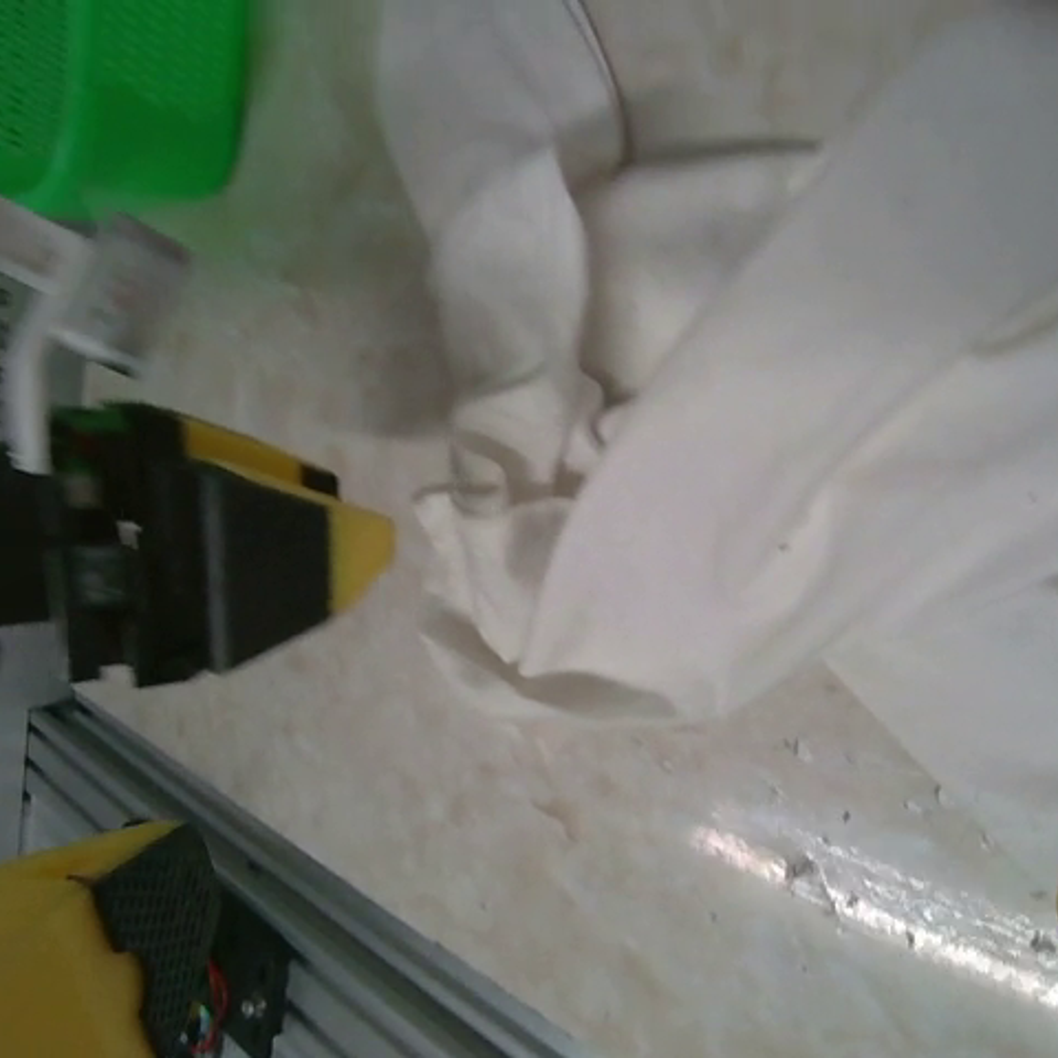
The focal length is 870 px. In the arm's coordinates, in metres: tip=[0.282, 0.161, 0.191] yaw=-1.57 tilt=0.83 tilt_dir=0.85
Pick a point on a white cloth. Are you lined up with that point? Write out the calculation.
White cloth: pixel (1026, 331)
Spot straight below the gripper: (1036, 707)
Error right in the picture ≈ 0.007 m
Error up in the picture ≈ 0.088 m
Picture right, in the arm's axes = (cos(yaw), sin(yaw)) = (cos(-1.57), sin(-1.57)) = (0.001, -1.000)
Picture up, in the arm's axes = (-sin(yaw), cos(yaw)) = (1.000, 0.001)
Move = error right · picture right + error up · picture up = 0.007 · (0.001, -1.000) + 0.088 · (1.000, 0.001) = (0.088, -0.007) m
Target = tip + move = (0.282, 0.161) + (0.088, -0.007) = (0.370, 0.154) m
Distance to move = √(0.088² + (-0.007)²) = 0.088 m
Lined up (within 0.02 m)? 0.088 ≥ 0.02, so no
